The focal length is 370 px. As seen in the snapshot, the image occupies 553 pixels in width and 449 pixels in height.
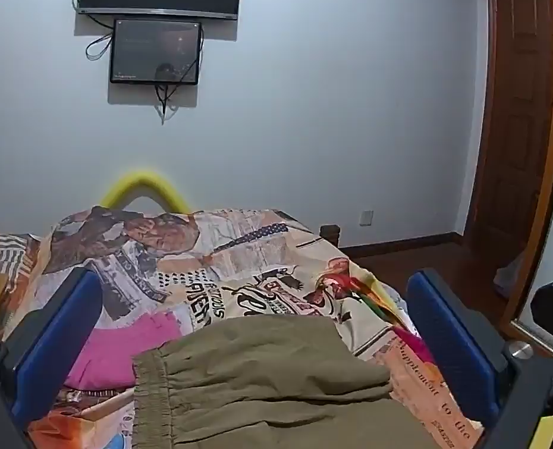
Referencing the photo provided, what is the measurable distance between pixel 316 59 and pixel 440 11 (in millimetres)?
989

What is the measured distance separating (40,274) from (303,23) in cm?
159.7

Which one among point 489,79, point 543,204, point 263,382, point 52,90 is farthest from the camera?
point 489,79

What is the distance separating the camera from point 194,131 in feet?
5.405

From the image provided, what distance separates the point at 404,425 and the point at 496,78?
235.2cm

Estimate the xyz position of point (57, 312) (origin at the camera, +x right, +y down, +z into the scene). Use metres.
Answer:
(-0.058, 0.026, 0.084)

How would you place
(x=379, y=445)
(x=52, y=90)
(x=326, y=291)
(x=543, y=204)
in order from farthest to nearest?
(x=52, y=90)
(x=543, y=204)
(x=326, y=291)
(x=379, y=445)

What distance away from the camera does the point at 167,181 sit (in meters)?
1.688

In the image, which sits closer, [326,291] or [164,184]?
[326,291]

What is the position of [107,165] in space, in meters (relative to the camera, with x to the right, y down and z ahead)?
(-0.790, -0.260, 1.562)

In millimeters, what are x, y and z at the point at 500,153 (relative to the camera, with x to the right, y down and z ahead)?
(1491, -406, 2054)

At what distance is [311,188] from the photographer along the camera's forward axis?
77.65 inches

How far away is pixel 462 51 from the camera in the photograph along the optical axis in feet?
6.624

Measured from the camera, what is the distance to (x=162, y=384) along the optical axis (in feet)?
1.579

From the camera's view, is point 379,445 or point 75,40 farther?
point 75,40

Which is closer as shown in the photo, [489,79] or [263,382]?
[263,382]

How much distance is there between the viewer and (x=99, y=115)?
4.815ft

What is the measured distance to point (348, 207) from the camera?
6.911 feet

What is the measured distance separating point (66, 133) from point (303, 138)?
1183 mm

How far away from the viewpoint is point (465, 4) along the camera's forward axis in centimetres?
190.2

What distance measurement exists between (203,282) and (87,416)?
0.454 meters

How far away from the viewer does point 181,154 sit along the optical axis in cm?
166.6

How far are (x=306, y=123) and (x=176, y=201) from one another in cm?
76.4
